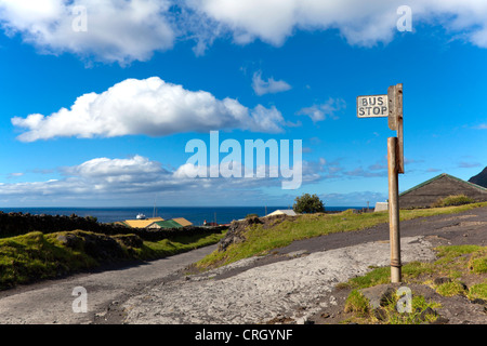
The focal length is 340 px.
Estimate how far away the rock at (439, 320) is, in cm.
616.4
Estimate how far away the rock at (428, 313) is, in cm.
638.7
